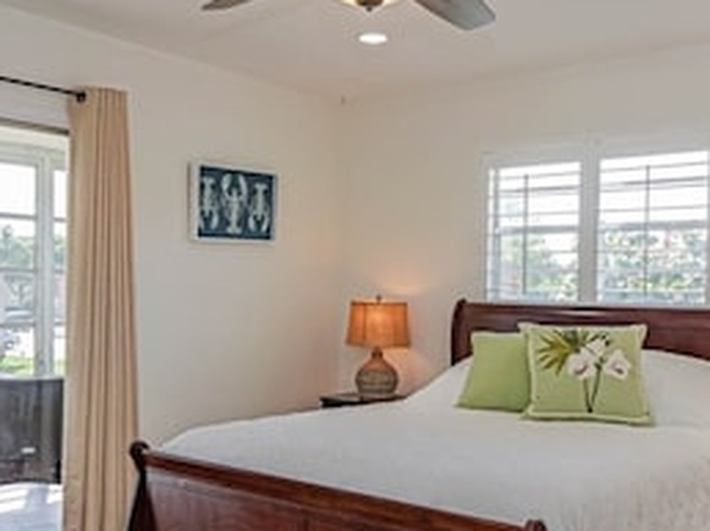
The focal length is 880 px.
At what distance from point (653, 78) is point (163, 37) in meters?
2.55

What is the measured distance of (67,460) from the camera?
4.28m

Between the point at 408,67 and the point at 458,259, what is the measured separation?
1177 millimetres

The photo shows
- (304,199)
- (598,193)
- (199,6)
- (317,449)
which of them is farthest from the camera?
(304,199)

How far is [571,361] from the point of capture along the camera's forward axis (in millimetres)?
3947

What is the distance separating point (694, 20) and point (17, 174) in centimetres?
332

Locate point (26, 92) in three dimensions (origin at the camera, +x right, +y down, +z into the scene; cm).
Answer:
(-155, -81, 418)

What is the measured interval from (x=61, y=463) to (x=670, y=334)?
3132mm

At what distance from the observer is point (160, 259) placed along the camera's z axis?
4790 millimetres

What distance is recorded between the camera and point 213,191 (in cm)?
504

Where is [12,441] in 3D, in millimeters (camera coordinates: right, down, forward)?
(-1718, 890, 4377)

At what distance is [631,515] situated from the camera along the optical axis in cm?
269

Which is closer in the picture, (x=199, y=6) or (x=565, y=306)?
(x=199, y=6)

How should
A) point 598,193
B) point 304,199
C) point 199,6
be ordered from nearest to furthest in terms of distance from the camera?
point 199,6, point 598,193, point 304,199

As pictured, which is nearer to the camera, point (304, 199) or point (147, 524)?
point (147, 524)

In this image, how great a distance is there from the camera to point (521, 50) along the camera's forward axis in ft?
15.2

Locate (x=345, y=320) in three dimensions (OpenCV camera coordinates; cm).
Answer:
(-7, 39, 597)

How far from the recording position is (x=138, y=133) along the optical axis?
4689mm

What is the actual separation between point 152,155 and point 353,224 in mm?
1584

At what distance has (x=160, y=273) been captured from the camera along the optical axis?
15.7 ft

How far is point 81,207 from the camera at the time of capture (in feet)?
14.1

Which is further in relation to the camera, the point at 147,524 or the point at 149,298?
the point at 149,298

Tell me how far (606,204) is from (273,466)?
256cm
